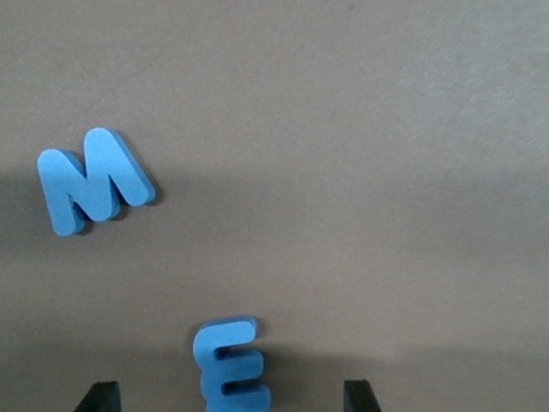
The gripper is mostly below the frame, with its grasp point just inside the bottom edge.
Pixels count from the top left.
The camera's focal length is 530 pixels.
Camera view: the blue letter at (75, 188) left or right of the gripper?
A) left
B) right
A
Estimate how much forward motion is left before the fingertips come level with the blue letter at (75, 188).
A) 3.5 cm
B) 6.1 cm
A
Looking at the wrist camera feed, what's the up/down separation between the blue letter at (75, 188) and the gripper's pointing line?
A) 6.3 cm down
B) 6.3 cm up
B
